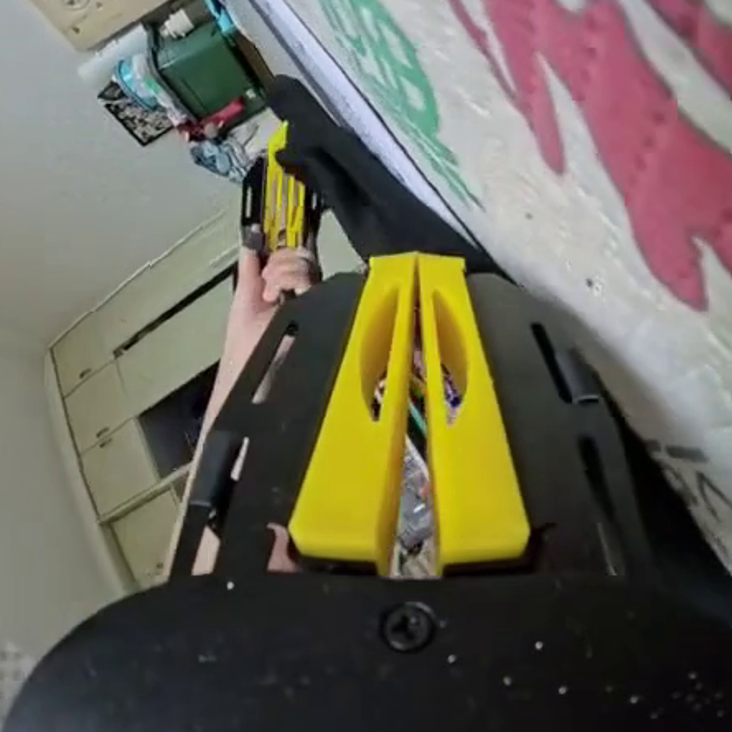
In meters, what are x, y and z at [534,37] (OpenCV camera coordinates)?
(0.029, -0.056, 0.064)

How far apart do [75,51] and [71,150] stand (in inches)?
23.46

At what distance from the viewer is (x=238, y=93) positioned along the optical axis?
1952mm

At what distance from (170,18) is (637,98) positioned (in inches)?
89.36

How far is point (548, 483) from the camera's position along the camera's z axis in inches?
2.72

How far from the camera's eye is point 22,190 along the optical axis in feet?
7.086

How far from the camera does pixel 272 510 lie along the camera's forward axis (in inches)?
2.78

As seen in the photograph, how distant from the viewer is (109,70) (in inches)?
69.08

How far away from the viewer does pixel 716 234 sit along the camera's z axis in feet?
0.177

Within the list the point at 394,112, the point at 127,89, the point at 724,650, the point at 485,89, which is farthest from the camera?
the point at 127,89

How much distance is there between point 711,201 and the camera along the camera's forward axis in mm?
51

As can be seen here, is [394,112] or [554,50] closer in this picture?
[554,50]

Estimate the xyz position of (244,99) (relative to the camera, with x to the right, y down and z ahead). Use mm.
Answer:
(-628, -1265, 1999)

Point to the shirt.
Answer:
(356, 201)

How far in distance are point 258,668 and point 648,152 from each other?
88 millimetres

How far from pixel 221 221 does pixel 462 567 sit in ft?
10.893

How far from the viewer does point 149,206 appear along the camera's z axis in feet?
9.014

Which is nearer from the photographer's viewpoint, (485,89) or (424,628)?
(424,628)
